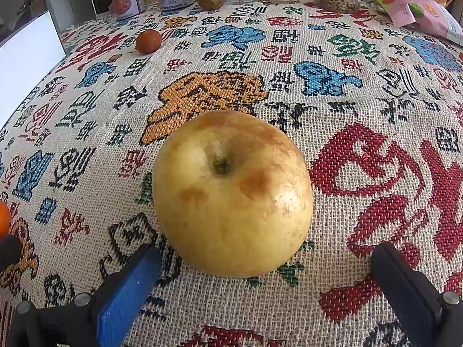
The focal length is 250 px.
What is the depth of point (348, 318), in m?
0.091
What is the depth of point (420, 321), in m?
0.058
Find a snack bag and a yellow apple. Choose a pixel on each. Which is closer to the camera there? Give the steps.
Snack bag: pixel (405, 7), depth ~ 26.5 cm
Yellow apple: pixel (233, 190), depth ~ 7.5 cm
Compare the depths: 7.5 < 26.5
Closer to the camera: yellow apple
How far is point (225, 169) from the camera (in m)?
0.081
